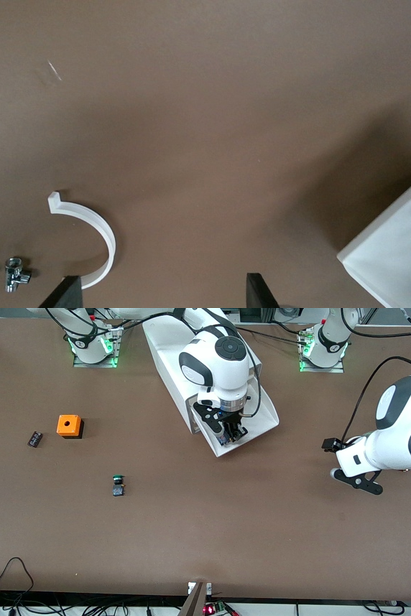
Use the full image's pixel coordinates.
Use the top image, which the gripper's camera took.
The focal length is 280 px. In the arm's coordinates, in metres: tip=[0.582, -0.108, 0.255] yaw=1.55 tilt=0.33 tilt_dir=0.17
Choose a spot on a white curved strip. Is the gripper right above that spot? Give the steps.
White curved strip: pixel (110, 242)
Going straight down, the gripper lands at: (163, 146)
Offset right in the image ≈ -0.090 m
Offset up in the image ≈ -0.147 m
Image right, in the arm's axes = (cos(yaw), sin(yaw)) = (cos(1.55), sin(1.55)) = (0.021, 1.000)
Image up, in the arm's axes = (-sin(yaw), cos(yaw)) = (-1.000, 0.021)
Move = offset right × image right + offset up × image up = -0.090 × (0.021, 1.000) + (-0.147) × (-1.000, 0.021) = (0.145, -0.093) m
New position = tip + move = (0.582, -0.108) + (0.145, -0.093) = (0.727, -0.201) m
Distance to move = √(0.145² + (-0.093)²) = 0.172 m
Lined up (within 0.02 m)? 0.172 ≥ 0.02, so no
